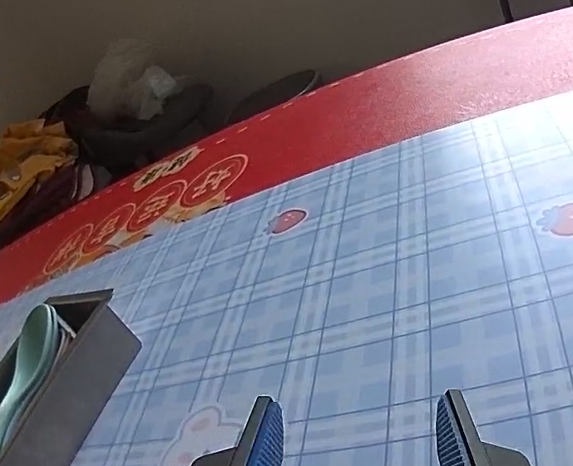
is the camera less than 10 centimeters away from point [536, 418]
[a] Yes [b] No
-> b
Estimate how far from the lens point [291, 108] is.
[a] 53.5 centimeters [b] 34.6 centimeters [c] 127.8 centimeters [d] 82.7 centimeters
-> a
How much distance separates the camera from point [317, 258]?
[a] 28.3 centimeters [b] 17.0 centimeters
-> a
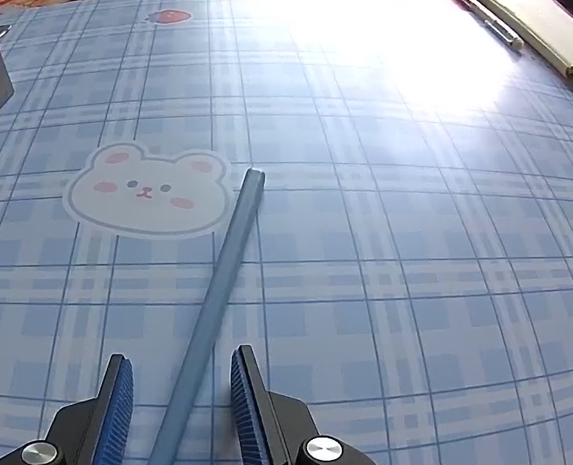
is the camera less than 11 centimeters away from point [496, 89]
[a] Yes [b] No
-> b
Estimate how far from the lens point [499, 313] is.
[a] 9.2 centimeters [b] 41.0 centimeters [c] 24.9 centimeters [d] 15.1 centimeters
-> d
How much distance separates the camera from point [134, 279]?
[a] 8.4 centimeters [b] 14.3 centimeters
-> b
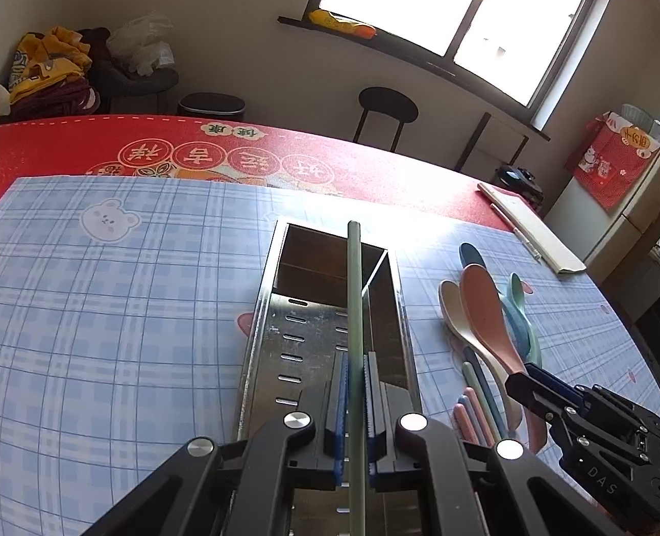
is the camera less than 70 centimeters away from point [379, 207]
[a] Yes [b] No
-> a
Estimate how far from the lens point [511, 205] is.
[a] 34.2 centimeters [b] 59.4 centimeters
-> b
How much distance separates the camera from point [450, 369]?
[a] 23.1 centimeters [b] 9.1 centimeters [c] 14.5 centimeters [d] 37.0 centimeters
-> a
